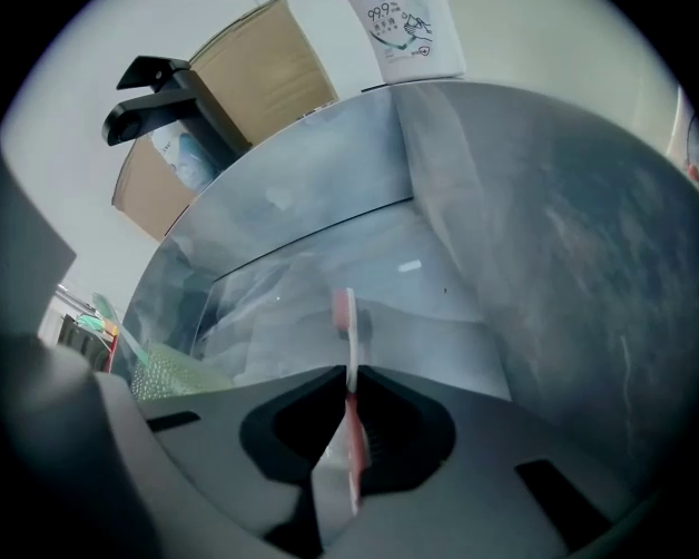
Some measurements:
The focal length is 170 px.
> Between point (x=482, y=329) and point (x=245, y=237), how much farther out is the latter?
121 millimeters
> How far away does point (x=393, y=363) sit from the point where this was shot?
115 millimeters
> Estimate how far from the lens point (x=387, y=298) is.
144 millimeters
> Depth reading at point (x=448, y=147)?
79 millimeters
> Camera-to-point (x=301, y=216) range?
207 millimeters
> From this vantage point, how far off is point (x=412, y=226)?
176 millimeters
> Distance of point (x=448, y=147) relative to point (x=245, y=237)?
259 millimeters
